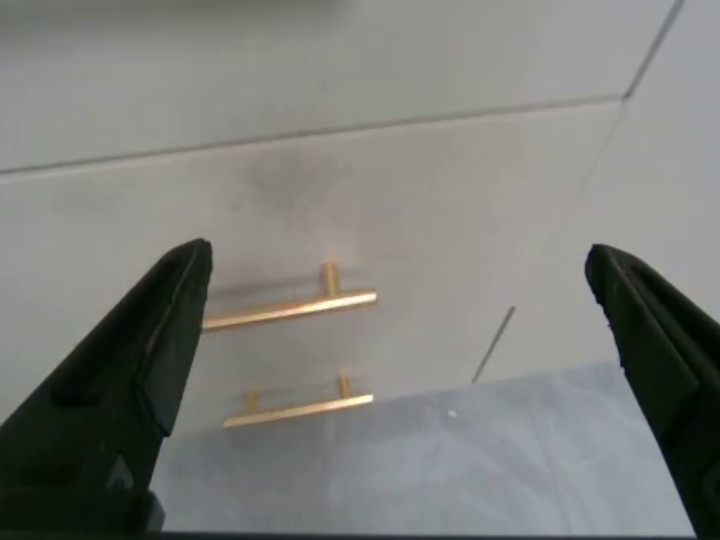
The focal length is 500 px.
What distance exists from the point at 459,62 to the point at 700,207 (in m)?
0.227

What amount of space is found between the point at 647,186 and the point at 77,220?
0.968ft

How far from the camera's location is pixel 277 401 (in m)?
0.489

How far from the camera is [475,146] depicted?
228 millimetres

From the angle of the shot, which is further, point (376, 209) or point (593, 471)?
point (593, 471)

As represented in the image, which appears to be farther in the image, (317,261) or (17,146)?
(317,261)

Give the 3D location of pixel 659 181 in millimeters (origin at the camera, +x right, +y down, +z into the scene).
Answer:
(170, -50, 283)

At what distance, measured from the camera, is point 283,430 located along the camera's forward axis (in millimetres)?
722

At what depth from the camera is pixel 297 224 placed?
9.99 inches

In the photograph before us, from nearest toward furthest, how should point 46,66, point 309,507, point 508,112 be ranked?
point 46,66, point 508,112, point 309,507

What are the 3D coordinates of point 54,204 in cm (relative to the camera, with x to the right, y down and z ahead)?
(-12.7, -2.7, 21.1)

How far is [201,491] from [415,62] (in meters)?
0.669

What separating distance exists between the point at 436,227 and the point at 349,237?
0.048m

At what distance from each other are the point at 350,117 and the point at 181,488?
2.133 ft

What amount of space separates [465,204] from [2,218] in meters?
0.212

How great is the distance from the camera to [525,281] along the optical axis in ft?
1.179

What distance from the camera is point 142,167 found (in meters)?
0.203

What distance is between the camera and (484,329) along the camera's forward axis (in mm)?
427

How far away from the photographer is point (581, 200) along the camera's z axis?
0.283m

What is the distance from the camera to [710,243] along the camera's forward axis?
367 mm

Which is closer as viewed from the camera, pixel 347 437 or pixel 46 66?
pixel 46 66

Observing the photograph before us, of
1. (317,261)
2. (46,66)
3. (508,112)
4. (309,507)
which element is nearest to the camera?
(46,66)

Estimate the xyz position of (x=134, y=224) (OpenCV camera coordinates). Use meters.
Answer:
(-0.103, -0.021, 0.231)
